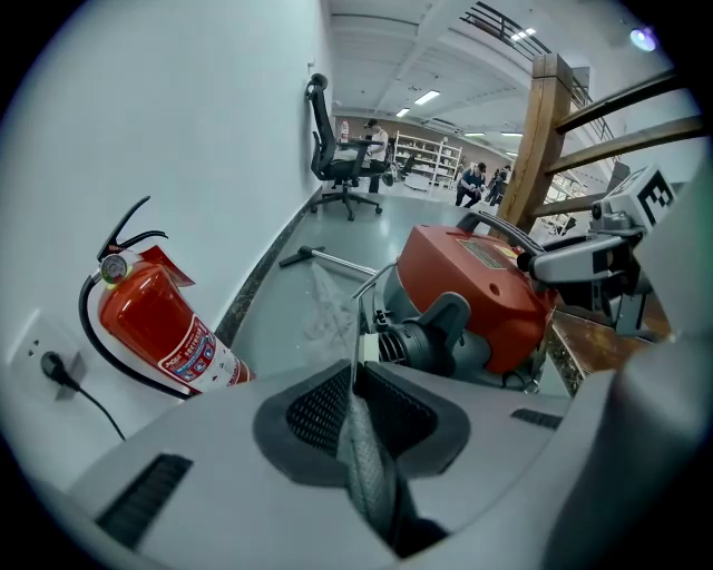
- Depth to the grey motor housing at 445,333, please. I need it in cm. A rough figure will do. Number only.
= 12
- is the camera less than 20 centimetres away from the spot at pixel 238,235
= No
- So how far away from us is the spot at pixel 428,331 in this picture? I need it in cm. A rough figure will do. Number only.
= 13
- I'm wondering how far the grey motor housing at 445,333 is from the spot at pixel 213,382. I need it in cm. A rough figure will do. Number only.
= 39
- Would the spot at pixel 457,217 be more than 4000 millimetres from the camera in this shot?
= No
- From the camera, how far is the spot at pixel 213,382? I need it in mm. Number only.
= 232
